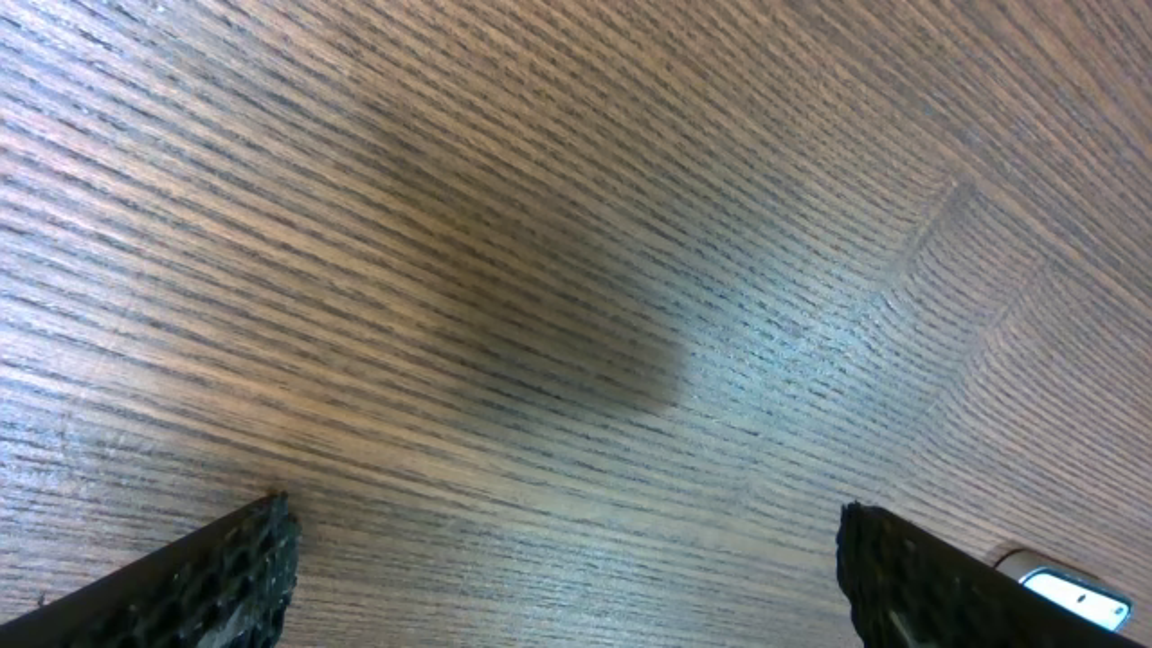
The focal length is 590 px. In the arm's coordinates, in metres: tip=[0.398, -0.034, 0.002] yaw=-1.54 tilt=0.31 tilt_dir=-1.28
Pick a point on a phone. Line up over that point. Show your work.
Phone: at (1070, 587)
Going straight down, the gripper lands at: (545, 473)
Gap right in the picture ≈ 0.163 m
Gap up in the picture ≈ -0.071 m
Picture right, in the arm's axes = (cos(yaw), sin(yaw)) = (cos(-1.54), sin(-1.54)) = (0.031, -1.000)
Picture up, in the arm's axes = (-sin(yaw), cos(yaw)) = (1.000, 0.031)
Move = gap right · picture right + gap up · picture up = 0.163 · (0.031, -1.000) + (-0.071) · (1.000, 0.031) = (-0.066, -0.165) m
Goal = tip + move = (0.398, -0.034) + (-0.066, -0.165) = (0.332, -0.199) m
Distance to move = √((-0.066)² + (-0.165)²) = 0.178 m
Lined up already (within 0.02 m)? 0.178 ≥ 0.02, so no
